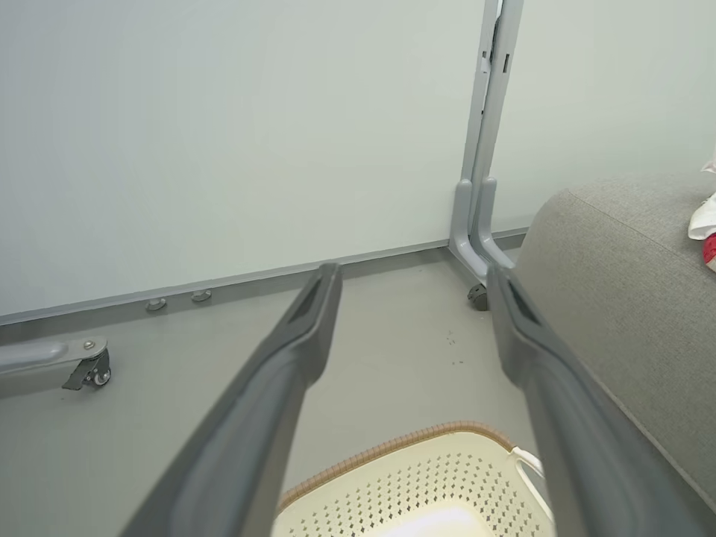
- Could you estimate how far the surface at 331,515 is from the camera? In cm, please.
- About 40.4 centimetres.
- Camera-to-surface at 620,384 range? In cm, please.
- About 45.4 centimetres.
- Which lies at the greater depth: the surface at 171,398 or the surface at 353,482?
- The surface at 171,398.
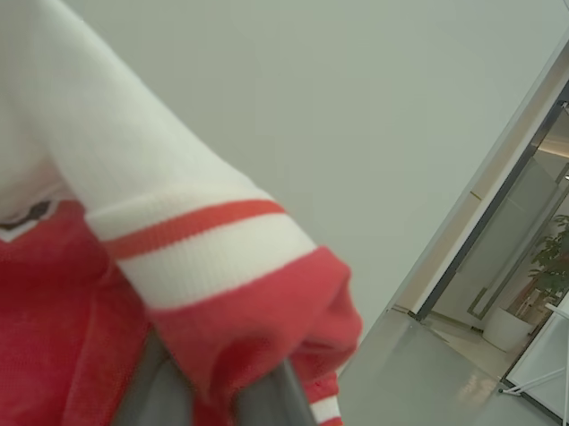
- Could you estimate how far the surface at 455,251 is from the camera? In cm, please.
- About 405.4 centimetres.
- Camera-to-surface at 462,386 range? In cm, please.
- About 300.4 centimetres.
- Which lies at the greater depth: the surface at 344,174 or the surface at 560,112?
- The surface at 560,112.
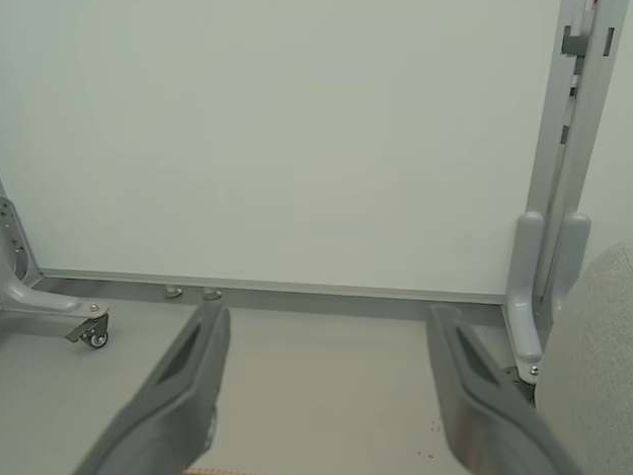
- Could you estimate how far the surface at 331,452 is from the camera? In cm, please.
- About 66.3 centimetres.
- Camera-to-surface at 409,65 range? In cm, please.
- About 72.6 centimetres.
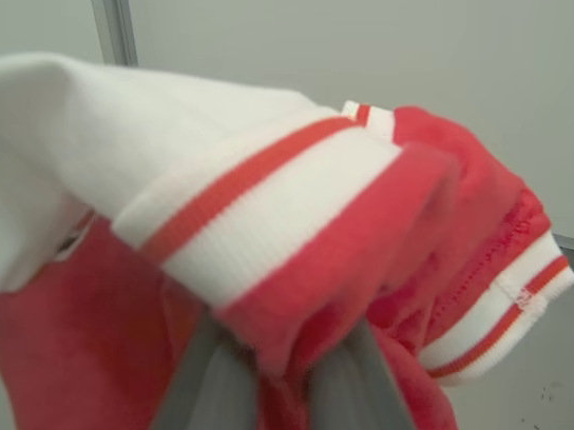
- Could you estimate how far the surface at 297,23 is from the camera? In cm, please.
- About 81.3 centimetres.
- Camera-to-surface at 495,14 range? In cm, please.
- About 68.6 centimetres.
